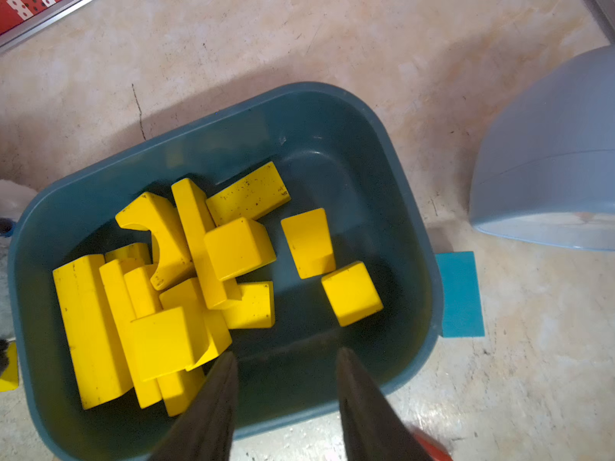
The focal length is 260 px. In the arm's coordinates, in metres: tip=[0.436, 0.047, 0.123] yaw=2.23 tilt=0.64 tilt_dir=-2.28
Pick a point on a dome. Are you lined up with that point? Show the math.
Dome: pixel (566, 160)
Going straight down, the gripper lands at: (306, 322)
Gap right in the picture ≈ 0.119 m
Gap up in the picture ≈ 0.080 m
Picture right, in the arm's axes = (cos(yaw), sin(yaw)) = (cos(2.23), sin(2.23)) = (-0.612, 0.790)
Picture up, in the arm's axes = (-sin(yaw), cos(yaw)) = (-0.790, -0.612)
Move = gap right * picture right + gap up * picture up = 0.119 * (-0.612, 0.790) + 0.080 * (-0.790, -0.612) = (-0.136, 0.045) m
Goal = tip + move = (0.436, 0.047) + (-0.136, 0.045) = (0.300, 0.092) m
Length of the move = sqrt((-0.136)^2 + 0.045^2) = 0.143 m
Lined up (within 0.02 m)? 0.143 >= 0.02, so no
